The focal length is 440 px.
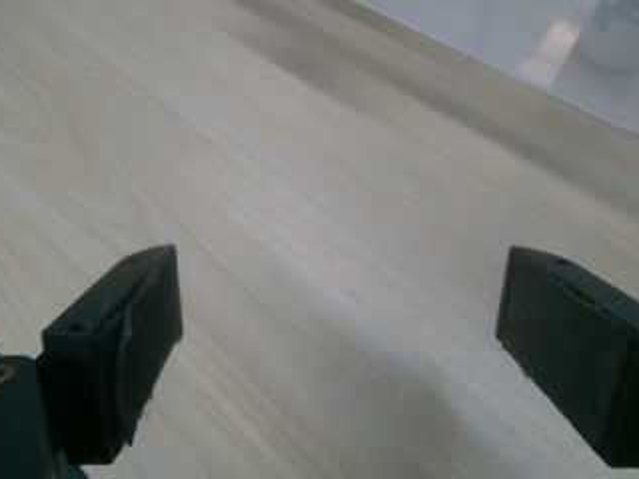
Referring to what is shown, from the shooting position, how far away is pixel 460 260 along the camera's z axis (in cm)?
15.2

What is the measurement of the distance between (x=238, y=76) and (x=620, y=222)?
164mm

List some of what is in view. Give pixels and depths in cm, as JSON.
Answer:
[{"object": "bottle", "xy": [630, 24], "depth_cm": 17.0}]

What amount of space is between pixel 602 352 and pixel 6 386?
0.292 feet

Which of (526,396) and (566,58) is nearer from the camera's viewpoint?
(526,396)

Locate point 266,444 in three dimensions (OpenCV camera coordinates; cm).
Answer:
(-1.6, 6.0, 12.6)

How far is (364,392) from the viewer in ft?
0.434

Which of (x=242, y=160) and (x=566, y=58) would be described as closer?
(x=242, y=160)

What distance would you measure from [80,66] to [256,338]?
0.534 ft

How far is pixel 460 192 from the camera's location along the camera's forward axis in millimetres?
165

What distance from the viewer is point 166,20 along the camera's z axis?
0.218 meters

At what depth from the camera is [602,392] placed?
7.1 cm

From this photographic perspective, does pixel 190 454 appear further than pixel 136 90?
No

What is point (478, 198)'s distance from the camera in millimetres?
163

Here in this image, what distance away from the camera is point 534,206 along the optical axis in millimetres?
161

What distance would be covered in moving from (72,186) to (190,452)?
113 millimetres

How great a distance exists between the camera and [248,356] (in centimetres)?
13.7

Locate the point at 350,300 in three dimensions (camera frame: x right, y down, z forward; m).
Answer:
(0.010, 0.020, 0.146)
